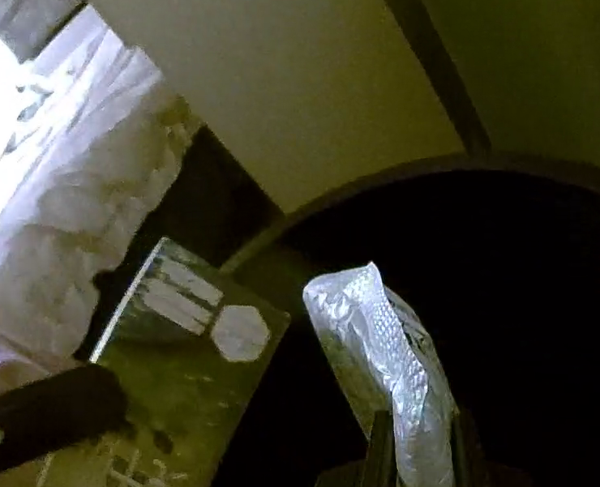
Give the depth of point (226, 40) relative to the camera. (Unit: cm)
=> 62.4 cm
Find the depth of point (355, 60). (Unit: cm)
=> 61.6 cm
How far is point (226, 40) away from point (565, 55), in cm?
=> 42.4 cm
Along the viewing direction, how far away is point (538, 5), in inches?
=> 13.1 in
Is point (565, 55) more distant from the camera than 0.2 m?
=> yes
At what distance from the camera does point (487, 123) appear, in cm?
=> 42.1 cm
